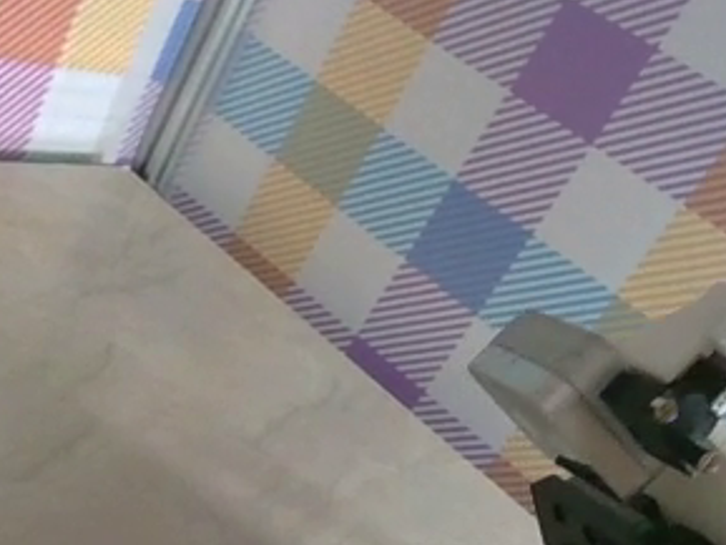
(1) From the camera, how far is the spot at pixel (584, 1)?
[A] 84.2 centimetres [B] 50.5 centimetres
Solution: [A]
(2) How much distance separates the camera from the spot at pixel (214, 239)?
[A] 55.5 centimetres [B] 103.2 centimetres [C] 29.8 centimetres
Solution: [B]
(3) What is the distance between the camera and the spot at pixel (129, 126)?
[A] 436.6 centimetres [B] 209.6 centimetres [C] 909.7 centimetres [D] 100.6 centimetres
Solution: [D]
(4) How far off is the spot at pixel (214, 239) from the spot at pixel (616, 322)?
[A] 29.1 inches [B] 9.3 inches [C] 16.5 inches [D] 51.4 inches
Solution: [C]
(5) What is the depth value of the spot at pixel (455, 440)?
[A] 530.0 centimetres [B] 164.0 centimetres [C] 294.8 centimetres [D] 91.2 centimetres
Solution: [D]
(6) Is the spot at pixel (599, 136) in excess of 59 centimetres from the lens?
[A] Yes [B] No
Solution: [A]
